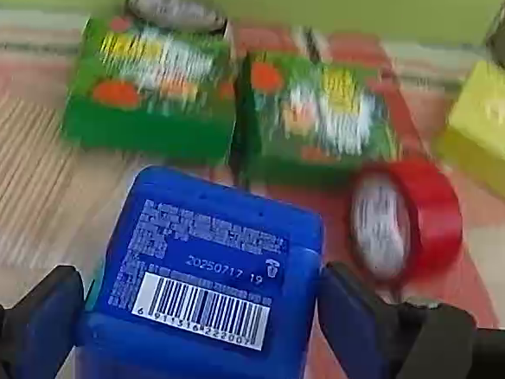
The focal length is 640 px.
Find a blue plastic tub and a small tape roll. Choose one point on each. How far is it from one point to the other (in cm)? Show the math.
Blue plastic tub: at (192, 341), depth ≈ 12.6 cm
Small tape roll: at (404, 204), depth ≈ 19.9 cm
Difference across the image ≈ 7.0 cm
Depth difference = 19.9 − 12.6 = 7.3 cm
Total distance = √(difference across the image² + depth difference²) = √(7.0² + 7.3²) = 10.1 cm
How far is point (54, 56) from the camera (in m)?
0.27
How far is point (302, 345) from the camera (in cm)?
13.0
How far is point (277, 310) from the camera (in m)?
0.13
